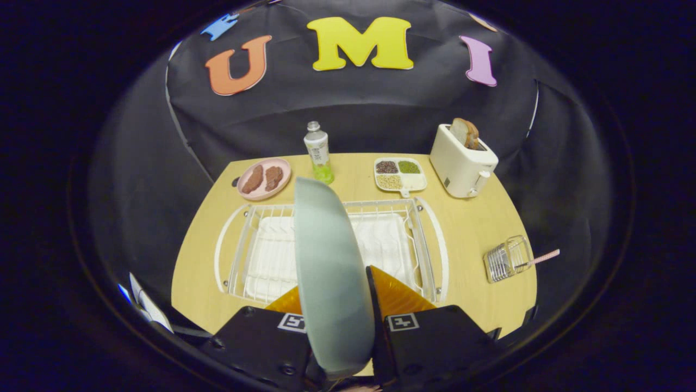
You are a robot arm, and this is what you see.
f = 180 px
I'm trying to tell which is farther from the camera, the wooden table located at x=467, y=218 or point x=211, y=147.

point x=211, y=147

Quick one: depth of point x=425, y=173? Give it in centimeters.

56.6

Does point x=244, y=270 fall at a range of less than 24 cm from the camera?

Nope

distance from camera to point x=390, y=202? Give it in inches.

16.0

